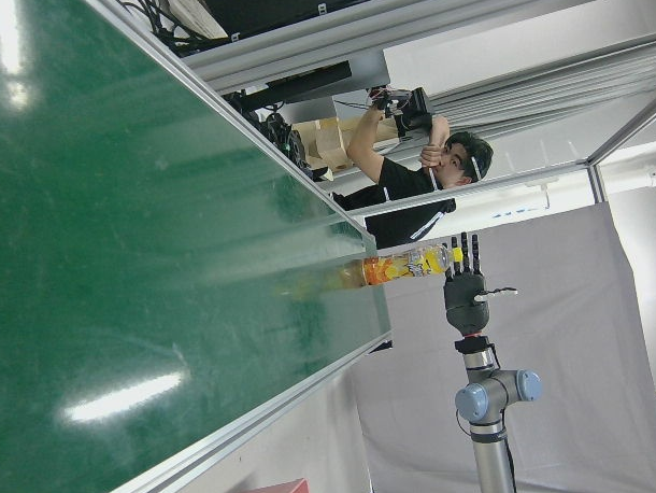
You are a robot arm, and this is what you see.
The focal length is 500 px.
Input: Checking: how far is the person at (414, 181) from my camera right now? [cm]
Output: 187 centimeters
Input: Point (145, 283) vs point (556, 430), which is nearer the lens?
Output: Point (145, 283)
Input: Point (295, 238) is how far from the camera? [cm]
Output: 61 centimeters
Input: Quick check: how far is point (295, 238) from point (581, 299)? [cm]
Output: 125 centimeters
